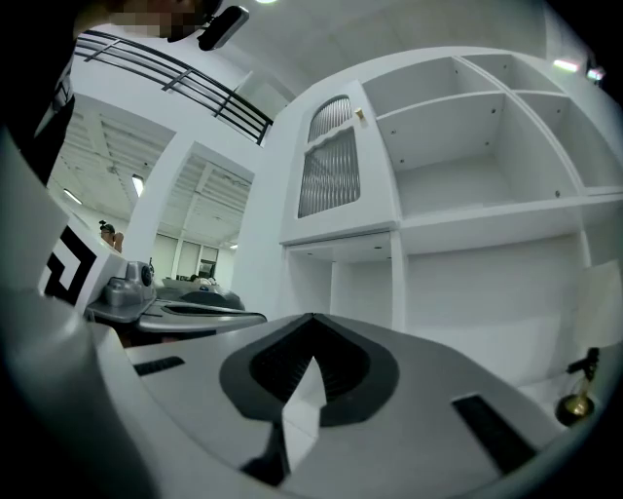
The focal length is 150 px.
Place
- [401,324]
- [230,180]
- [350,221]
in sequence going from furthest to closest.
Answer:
[230,180], [350,221], [401,324]

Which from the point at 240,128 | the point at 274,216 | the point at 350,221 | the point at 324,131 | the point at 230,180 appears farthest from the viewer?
the point at 230,180

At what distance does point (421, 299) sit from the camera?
0.370 m

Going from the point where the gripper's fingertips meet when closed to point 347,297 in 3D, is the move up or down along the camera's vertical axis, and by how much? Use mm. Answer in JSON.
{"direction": "down", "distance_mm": 145}

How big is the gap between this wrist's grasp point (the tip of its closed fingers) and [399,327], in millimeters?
188

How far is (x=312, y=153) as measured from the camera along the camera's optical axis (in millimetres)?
422

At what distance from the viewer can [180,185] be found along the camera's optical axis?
2.060 meters

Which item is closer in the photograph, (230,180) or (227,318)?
(227,318)

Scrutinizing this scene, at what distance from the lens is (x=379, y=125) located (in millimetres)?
323

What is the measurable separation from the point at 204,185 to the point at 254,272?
2200 mm

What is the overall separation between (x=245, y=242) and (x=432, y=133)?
1.420 metres

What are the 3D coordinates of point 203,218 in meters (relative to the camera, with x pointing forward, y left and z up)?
(3.546, 3.071, 0.683)

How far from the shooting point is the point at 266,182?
4.384 ft

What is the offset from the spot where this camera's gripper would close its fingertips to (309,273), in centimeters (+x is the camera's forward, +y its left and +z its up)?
(34.0, 0.7, -4.0)

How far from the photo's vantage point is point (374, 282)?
0.466 meters

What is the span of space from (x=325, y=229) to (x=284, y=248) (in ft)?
0.495

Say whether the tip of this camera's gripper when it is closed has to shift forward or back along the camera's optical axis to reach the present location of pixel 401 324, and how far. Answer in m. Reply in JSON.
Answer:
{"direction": "forward", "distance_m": 0.090}

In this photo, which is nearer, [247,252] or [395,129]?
[395,129]

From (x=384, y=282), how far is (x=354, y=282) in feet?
0.354

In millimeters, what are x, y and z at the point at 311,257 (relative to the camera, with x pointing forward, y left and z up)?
(457, 8, -46)

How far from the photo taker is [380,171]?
0.249 meters

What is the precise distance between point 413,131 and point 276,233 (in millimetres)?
877

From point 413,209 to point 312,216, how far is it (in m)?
0.357

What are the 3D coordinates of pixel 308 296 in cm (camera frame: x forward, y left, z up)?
(43.4, 1.6, -16.4)

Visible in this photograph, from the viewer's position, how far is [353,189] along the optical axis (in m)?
0.286

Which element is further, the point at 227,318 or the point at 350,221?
the point at 350,221

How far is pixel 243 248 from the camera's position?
1.276 m
